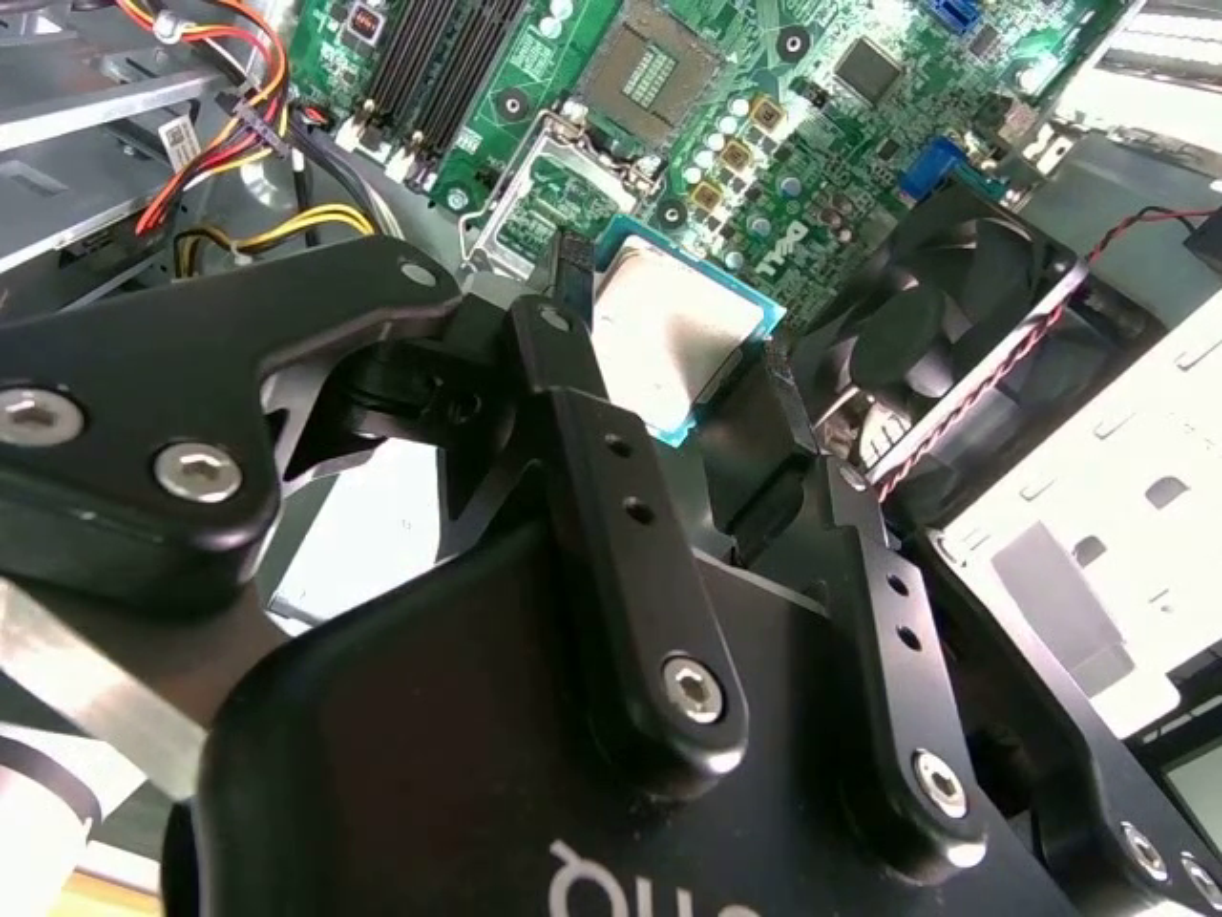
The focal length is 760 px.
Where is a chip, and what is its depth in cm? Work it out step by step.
Location: (867, 71)
Endpoints: (847, 55), (889, 88)
Apparent size = √((889 - 847)² + (88 - 55)²) = 53 px
Real size ≈ 2.0 cm
Depth = focal length · real size / apparent size = 760 · 2.0 / 53 = 28.7 cm
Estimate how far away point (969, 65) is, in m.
0.275
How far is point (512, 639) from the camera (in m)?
0.072
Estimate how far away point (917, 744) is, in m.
0.077
